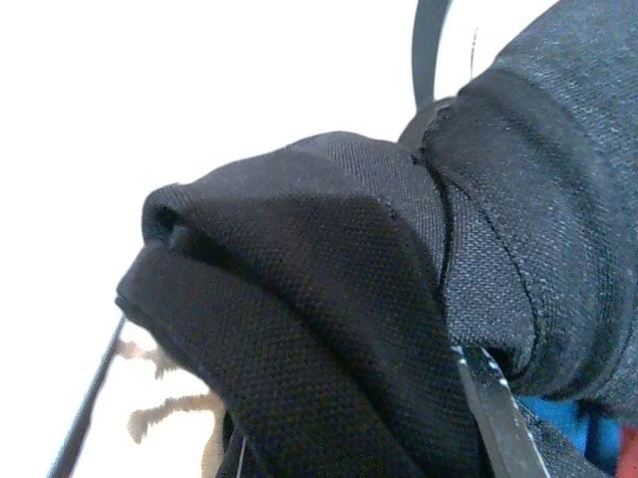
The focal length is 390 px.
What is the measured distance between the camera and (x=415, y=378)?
0.251 feet

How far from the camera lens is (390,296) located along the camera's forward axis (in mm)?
80

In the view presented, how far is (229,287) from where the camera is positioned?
0.08m

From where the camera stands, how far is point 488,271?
3.53 inches

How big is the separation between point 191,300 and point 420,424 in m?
0.05

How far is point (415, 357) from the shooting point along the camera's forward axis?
7.8cm

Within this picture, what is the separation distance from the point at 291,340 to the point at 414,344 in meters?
0.03

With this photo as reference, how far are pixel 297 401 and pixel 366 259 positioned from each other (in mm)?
31

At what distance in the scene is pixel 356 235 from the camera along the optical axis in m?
0.08

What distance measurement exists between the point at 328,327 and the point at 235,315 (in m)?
0.02

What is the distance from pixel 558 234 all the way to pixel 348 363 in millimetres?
60

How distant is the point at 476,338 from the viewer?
88 millimetres

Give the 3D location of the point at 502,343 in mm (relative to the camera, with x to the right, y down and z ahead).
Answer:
(43, 23, 89)

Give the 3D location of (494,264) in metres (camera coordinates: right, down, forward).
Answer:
(0.042, 0.005, 0.090)

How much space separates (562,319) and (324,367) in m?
0.06

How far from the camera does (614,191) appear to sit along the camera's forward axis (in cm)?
9.3

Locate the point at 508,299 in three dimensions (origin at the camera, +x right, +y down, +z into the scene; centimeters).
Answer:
(4.5, 1.3, 9.0)

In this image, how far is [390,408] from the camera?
0.07 m
